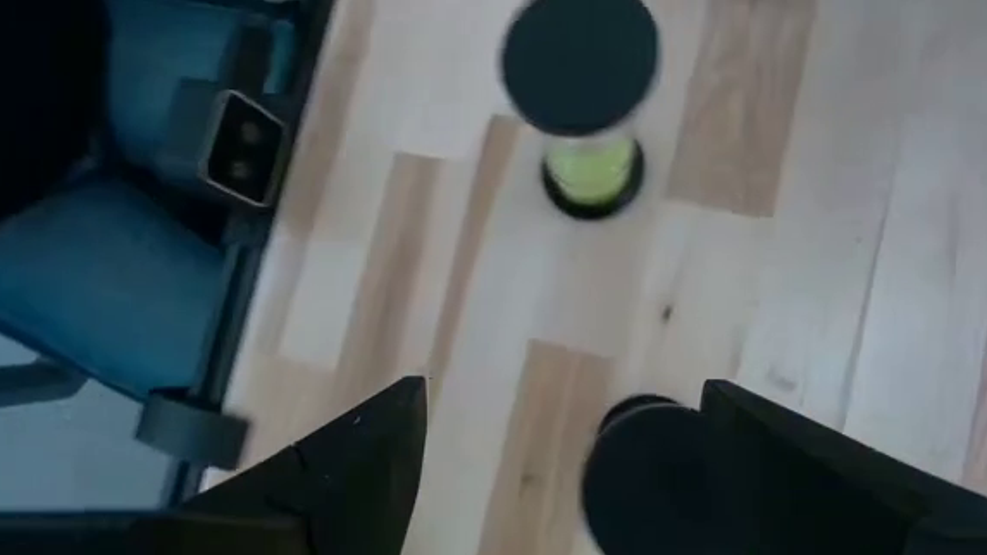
How far left/right, up/down and in/out from the fingertips is the black top cap at (577, 61)? Reply in plain English.

0.8 cm to the right, 6.5 cm up and 7.7 cm forward, gripper frame.

